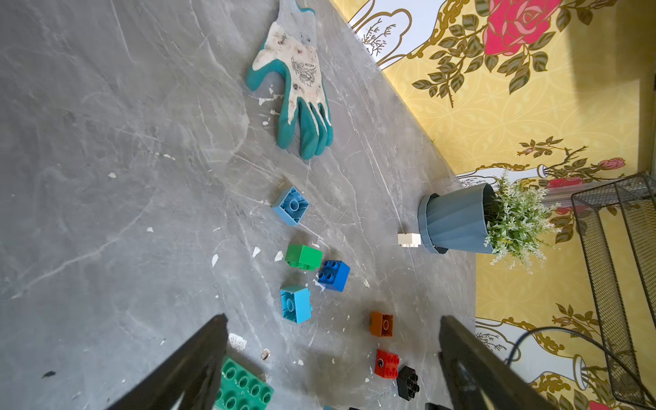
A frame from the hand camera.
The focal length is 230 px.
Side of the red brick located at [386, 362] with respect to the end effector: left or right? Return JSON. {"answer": "right"}
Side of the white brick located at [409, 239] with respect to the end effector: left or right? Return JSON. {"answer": "right"}
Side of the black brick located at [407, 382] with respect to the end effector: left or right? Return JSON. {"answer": "right"}
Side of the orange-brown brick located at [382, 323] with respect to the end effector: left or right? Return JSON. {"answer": "right"}
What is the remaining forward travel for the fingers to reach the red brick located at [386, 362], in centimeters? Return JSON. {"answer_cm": 14.4}
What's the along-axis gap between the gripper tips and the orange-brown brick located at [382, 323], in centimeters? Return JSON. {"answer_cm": 17.2}
